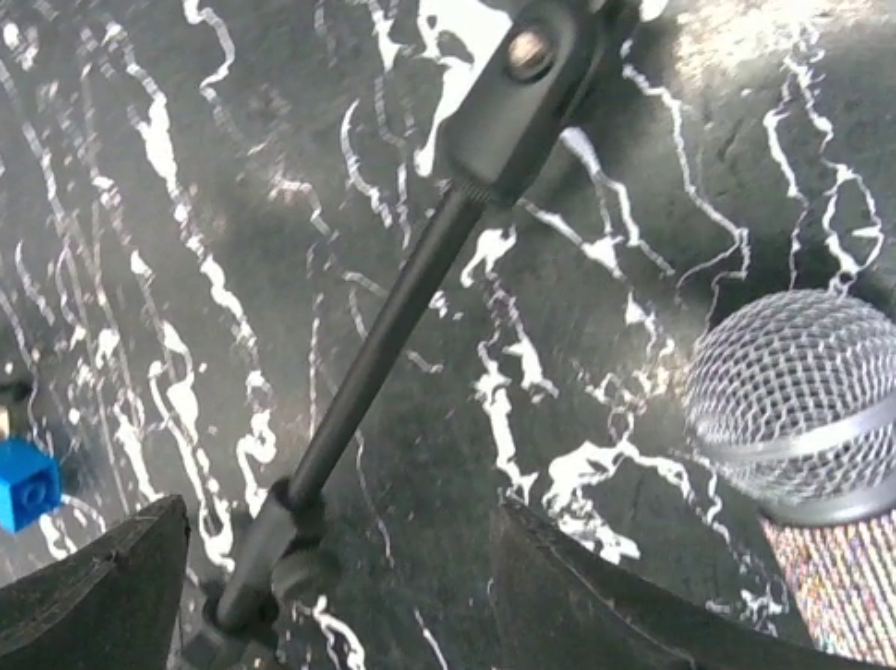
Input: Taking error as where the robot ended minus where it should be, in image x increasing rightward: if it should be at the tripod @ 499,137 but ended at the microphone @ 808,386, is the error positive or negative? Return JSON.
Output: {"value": "positive"}
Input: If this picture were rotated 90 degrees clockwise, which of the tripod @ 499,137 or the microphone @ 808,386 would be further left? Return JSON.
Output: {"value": "the microphone"}
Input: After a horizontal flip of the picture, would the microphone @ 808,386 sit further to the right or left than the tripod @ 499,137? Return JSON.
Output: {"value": "left"}
